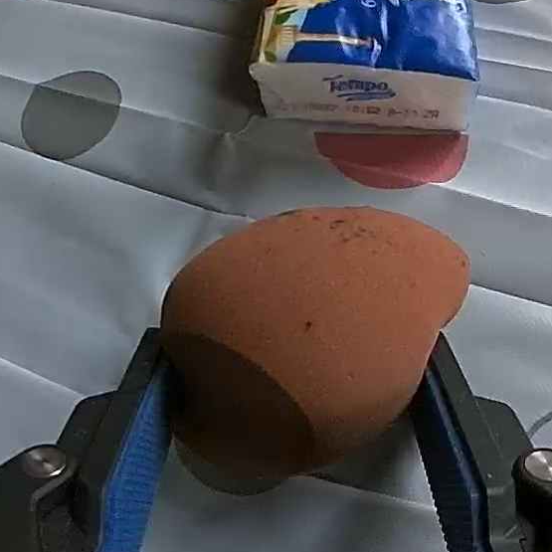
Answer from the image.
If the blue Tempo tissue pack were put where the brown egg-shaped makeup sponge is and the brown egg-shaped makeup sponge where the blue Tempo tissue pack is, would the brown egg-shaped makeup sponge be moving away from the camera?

yes

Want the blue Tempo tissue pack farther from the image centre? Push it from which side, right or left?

left

